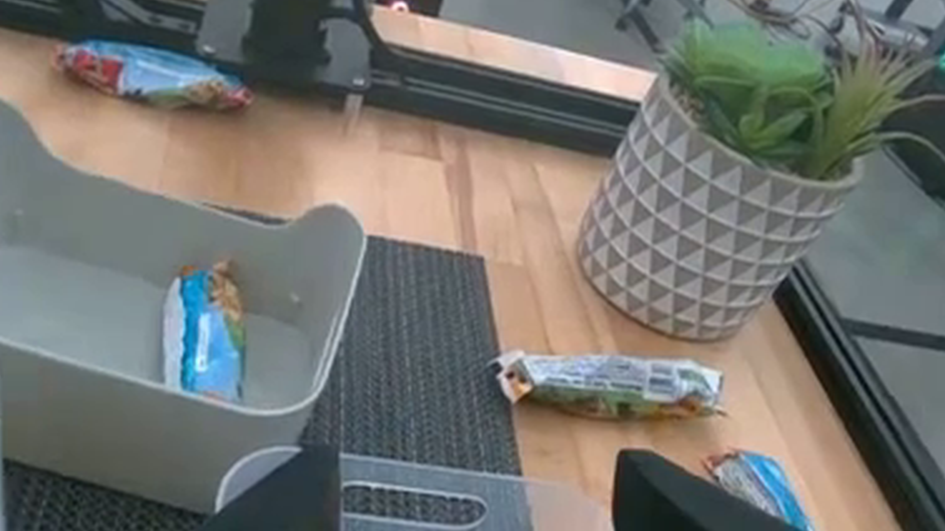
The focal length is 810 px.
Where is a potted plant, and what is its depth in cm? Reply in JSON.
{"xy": [758, 126], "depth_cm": 43.9}
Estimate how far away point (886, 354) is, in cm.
225.4
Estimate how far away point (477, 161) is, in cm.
60.8
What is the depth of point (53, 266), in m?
0.410
